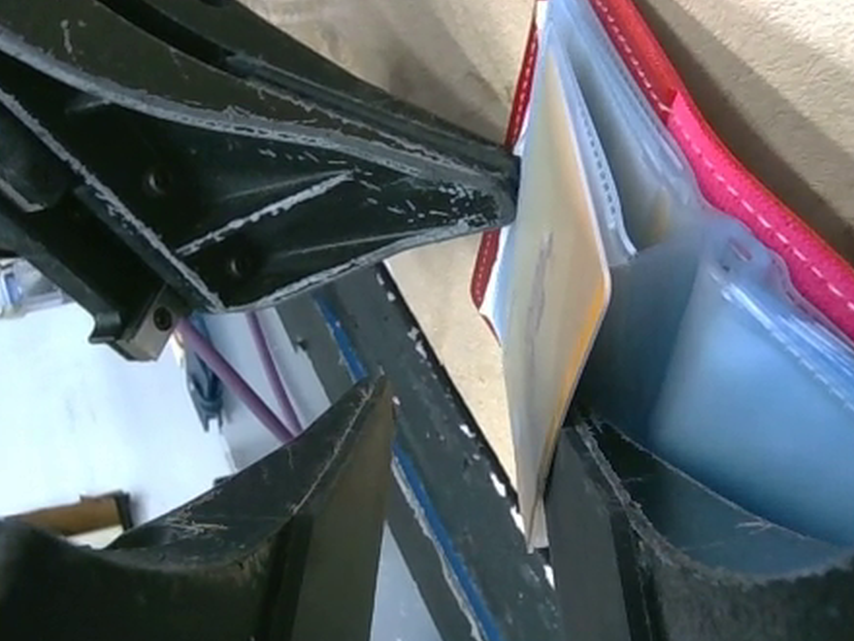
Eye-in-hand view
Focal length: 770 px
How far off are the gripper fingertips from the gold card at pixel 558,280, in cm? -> 3.4 cm.
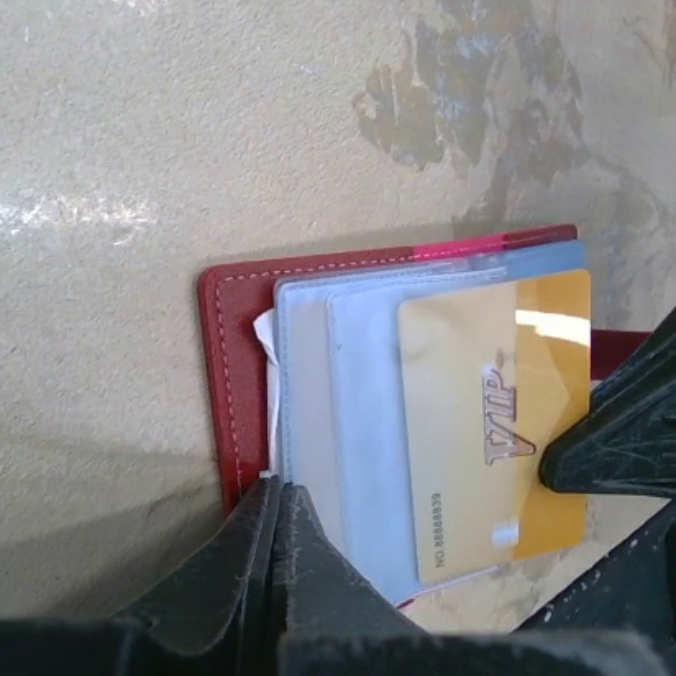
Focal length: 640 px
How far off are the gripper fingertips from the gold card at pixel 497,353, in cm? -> 6.7 cm.
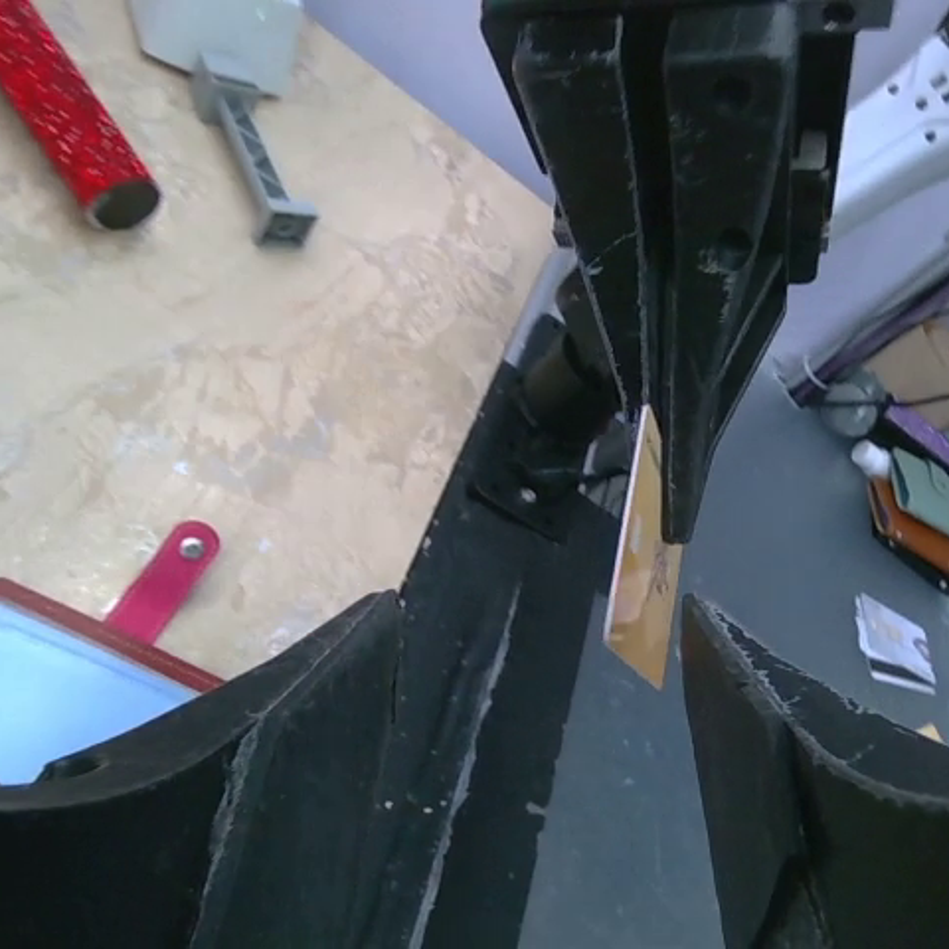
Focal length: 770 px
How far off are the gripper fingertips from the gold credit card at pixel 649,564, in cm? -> 5.4 cm.
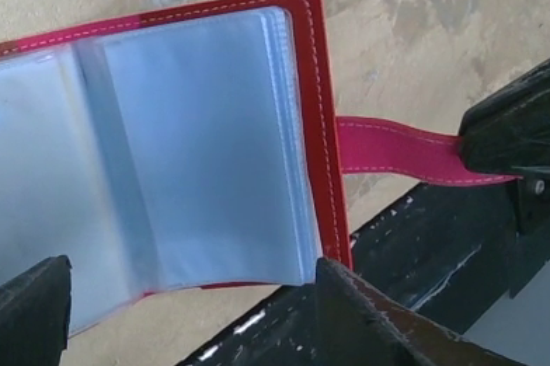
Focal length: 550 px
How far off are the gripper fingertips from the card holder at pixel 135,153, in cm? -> 5.8 cm.
